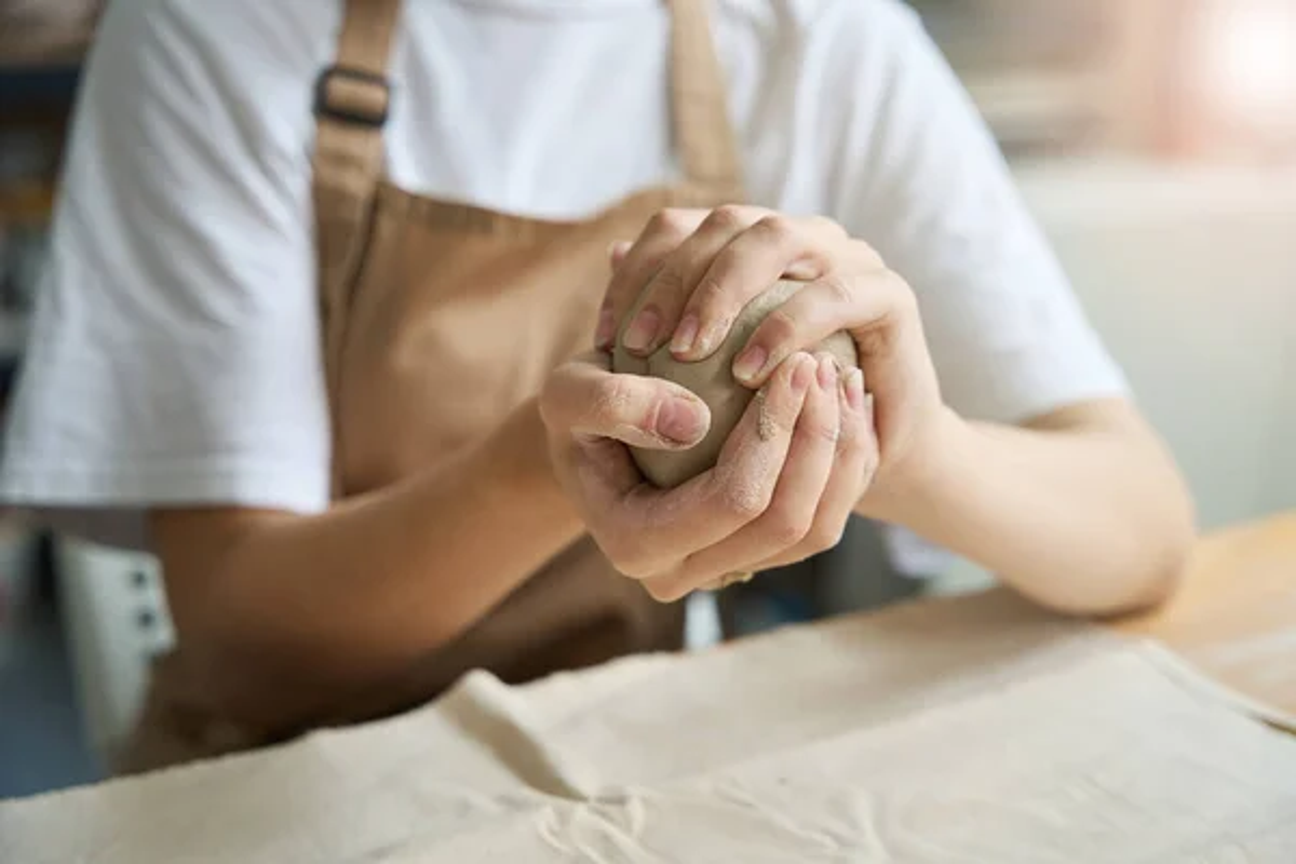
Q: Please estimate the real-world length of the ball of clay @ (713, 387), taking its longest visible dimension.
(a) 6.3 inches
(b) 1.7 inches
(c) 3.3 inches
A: (c)
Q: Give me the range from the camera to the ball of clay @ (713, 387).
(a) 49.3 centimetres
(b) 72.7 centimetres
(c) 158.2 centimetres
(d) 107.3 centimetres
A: (b)
